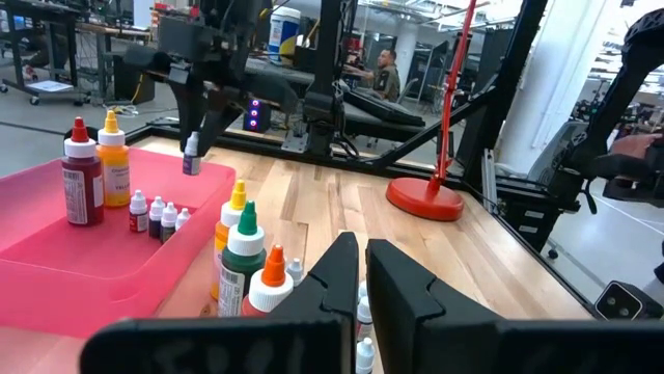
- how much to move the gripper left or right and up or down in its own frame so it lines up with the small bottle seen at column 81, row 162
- 292 mm left / 41 mm down
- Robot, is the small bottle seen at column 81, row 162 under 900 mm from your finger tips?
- Yes
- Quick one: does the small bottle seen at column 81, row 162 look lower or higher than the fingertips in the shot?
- Higher
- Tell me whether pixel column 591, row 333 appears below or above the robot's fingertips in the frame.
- Below
